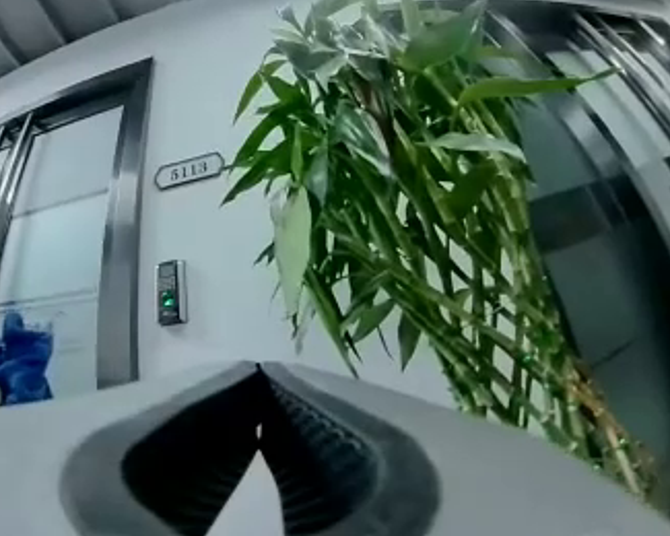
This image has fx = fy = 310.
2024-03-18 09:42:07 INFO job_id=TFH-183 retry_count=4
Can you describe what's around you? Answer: I'm facing a pale wall with a tall, leafy green plant with many stalks standing in front of it. To the left there's a metal-framed glass door, with a small number sign and a device with a green light on the wall beside it. Something blue is at the left edge, and my dark gripper tips are at the bottom of the view.
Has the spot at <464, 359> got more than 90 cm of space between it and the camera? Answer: nope
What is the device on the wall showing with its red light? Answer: Its light is green, not red.
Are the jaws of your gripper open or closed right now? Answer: Closed, or very nearly so.
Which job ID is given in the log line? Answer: TFH-183
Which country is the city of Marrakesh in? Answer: Marrakesh is in Morocco.
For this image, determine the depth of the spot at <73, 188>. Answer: About 99.6 cm from the camera.
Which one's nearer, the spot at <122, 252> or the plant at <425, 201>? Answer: Pretty sure it's the plant at <425, 201>.
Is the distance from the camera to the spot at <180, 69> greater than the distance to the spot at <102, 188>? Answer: yep
